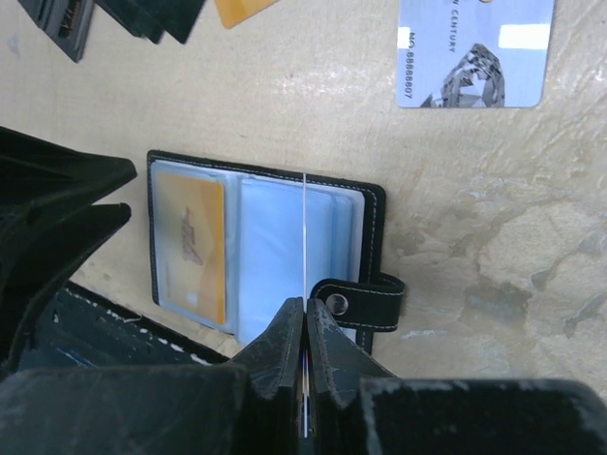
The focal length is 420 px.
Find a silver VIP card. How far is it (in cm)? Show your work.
Position in the image: (473, 43)
Endpoints: (398, 53), (547, 53)
Apparent span = 547 - 398 = 149 px
Physical span ≈ 5.4 cm
Distance = focal length · physical span / apparent span = 420 · 5.4 / 149 = 15.2 cm
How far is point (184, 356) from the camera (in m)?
0.285
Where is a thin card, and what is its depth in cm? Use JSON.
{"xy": [188, 196], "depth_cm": 23.8}
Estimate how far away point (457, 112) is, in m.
0.165
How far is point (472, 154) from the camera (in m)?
0.165
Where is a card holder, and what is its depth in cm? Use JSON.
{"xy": [259, 202], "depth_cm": 21.4}
